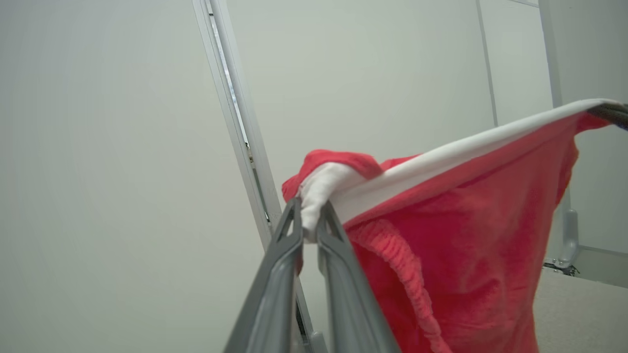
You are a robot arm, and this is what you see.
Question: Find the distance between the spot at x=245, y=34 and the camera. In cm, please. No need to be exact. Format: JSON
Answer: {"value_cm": 59}

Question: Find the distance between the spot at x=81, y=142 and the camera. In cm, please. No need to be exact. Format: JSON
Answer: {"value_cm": 46}

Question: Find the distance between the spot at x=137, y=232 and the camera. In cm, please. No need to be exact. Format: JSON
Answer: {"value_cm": 51}

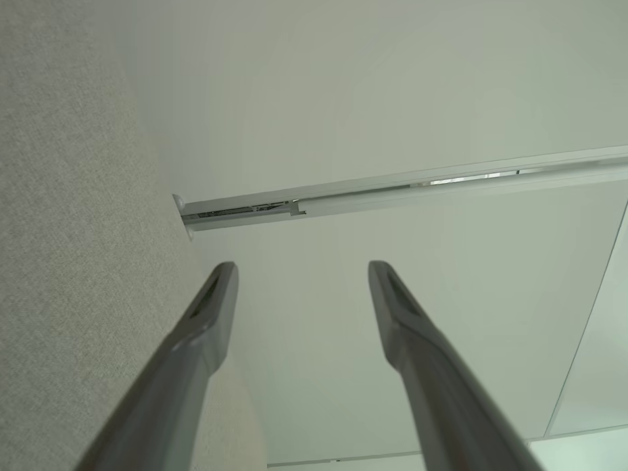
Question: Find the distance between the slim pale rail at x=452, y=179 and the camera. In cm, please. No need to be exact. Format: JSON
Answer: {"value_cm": 74}

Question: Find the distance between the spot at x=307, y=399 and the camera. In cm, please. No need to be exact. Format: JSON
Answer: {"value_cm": 108}

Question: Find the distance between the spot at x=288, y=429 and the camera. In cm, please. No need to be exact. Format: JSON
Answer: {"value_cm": 115}

